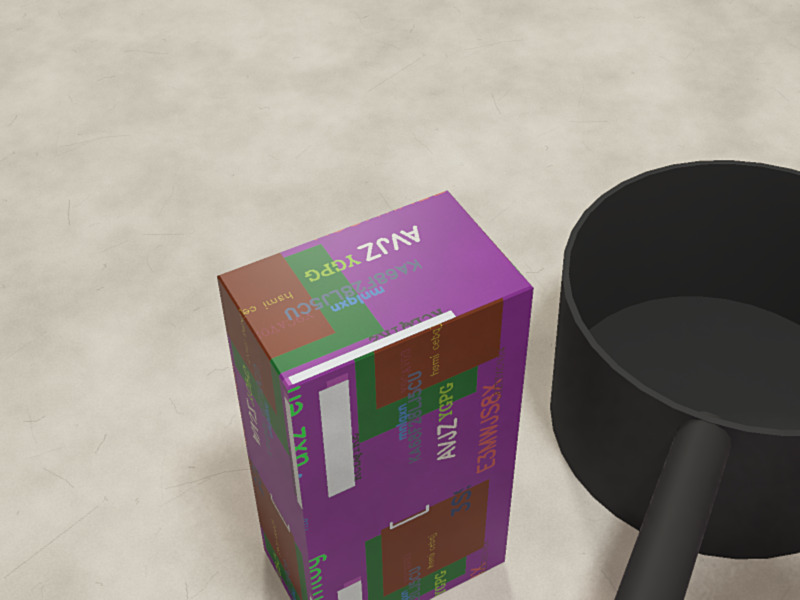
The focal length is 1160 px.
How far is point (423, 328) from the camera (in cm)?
38.5
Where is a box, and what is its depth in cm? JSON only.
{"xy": [382, 402], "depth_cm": 39.8}
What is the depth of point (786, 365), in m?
0.601
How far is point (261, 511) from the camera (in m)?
0.499
